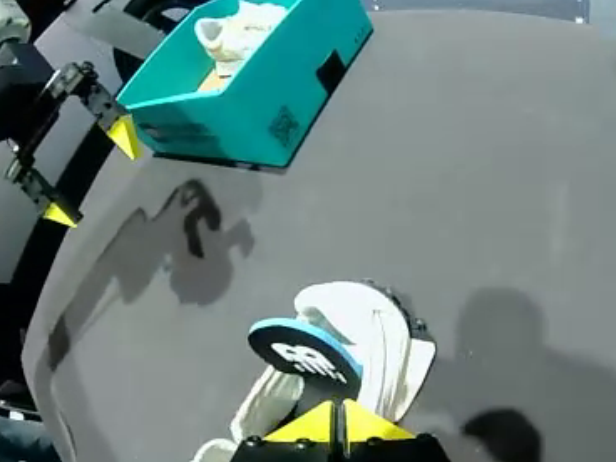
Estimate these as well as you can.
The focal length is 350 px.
Between point (188, 370) and point (109, 220), which is at greater depth? -> point (109, 220)
Is point (258, 256) out past 820mm from the camera? -> no
Checking: how far is point (191, 283) from my camera right now in millimetres? -> approximately 439mm
